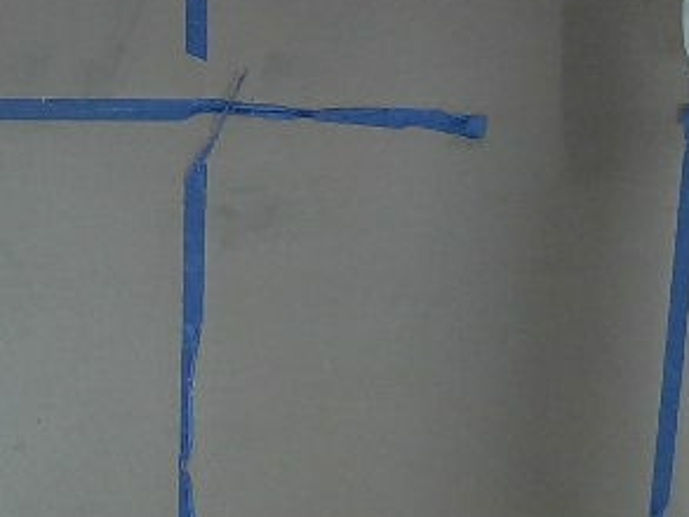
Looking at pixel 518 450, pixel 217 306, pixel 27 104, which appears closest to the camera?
pixel 27 104

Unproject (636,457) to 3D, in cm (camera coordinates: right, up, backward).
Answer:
(14.4, -9.9, -56.9)

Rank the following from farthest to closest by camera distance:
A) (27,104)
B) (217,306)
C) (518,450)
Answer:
(518,450) → (217,306) → (27,104)

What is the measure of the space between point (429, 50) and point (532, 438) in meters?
0.20

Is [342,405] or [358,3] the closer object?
[358,3]

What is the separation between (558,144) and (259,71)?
0.15 metres

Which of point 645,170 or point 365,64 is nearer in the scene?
point 365,64

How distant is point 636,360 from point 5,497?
0.31 metres

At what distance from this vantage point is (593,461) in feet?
1.85

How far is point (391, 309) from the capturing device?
20.81 inches

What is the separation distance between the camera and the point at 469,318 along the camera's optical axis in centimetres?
53.7

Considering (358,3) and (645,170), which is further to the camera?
(645,170)

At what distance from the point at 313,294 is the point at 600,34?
0.18 metres

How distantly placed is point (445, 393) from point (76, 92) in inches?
8.97

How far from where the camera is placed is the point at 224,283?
51.0 cm

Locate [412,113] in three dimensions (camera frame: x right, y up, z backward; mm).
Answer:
(31, 67, -512)

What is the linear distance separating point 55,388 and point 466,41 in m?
0.25

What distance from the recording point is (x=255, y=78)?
0.49 meters

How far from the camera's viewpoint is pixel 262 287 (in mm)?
514

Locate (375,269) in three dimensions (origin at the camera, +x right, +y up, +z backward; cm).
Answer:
(1.4, -0.5, -52.3)

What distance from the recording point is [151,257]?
0.50 meters

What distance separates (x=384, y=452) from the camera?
0.54m

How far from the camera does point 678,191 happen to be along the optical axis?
1.786ft
